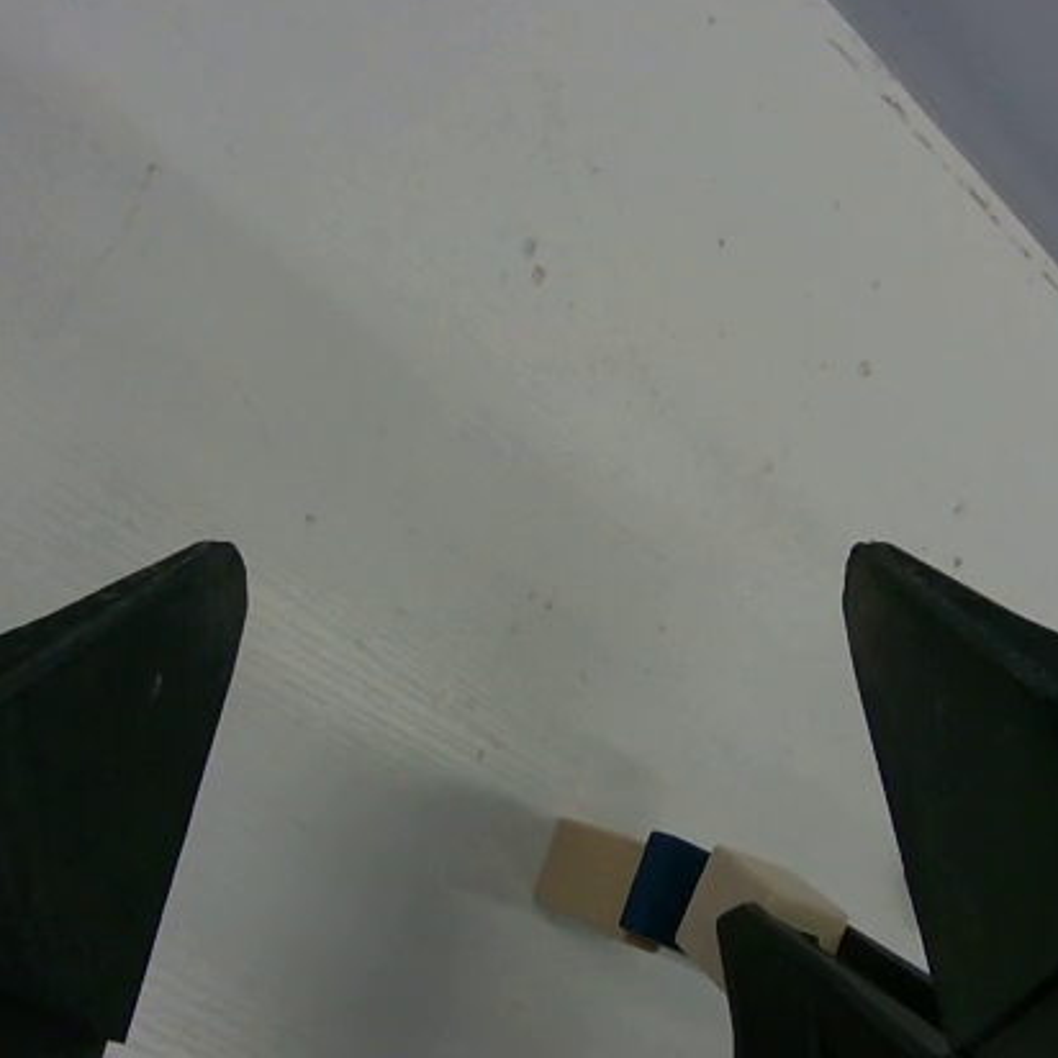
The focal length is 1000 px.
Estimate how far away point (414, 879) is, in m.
0.338
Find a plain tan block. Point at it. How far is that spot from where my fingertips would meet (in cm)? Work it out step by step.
Where the fingertips would meet: at (533, 615), depth ≈ 14.8 cm
Plain tan block: at (591, 864), depth ≈ 34.4 cm
Forward = object depth − fingertip depth = 34.4 − 14.8 = 19.6 cm
Right of the fingertips ≈ 0.9 cm
Down from the fingertips ≈ 11.9 cm
Distance = √(forward² + right² + down²) = √(19.6² + 0.9² + 11.9²) = 22.9 cm
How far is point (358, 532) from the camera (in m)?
0.349
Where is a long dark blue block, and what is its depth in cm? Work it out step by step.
Position in the image: (671, 864)
Edges: (648, 937), (681, 840)
Size in pixels = √((681 − 648)² + (937 − 840)²) = 102 px
Physical size ≈ 3.1 cm
Distance = focal length × physical size / size in pixels = 1000 × 3.1 / 102 = 30.4 cm
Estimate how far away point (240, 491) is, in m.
0.332
